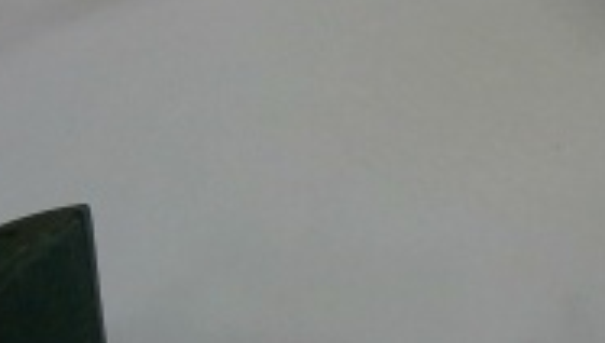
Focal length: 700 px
estimated depth of the point at (574, 173) (centimeters): 22.1
lens-to-point at (215, 163) distance (centimeters): 20.7
the point at (279, 21) to the point at (596, 289) dist (centimeters): 14.9
est. distance the point at (574, 173) to the point at (367, 234) (centimeters): 7.8
